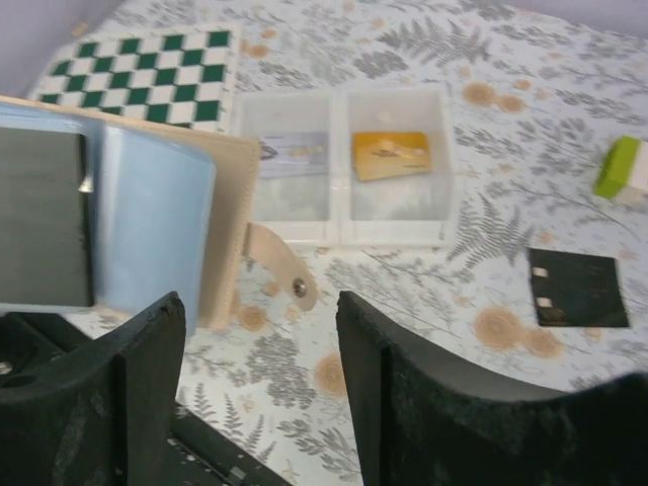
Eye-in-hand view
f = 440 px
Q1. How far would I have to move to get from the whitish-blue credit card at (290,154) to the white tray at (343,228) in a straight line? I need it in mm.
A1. Roughly 143 millimeters.

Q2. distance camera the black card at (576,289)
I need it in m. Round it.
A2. Roughly 0.45 meters from the viewpoint.

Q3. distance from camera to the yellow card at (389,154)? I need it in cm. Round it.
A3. Estimated at 53 centimeters.

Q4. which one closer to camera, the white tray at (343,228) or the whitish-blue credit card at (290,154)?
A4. The white tray is the nearer one.

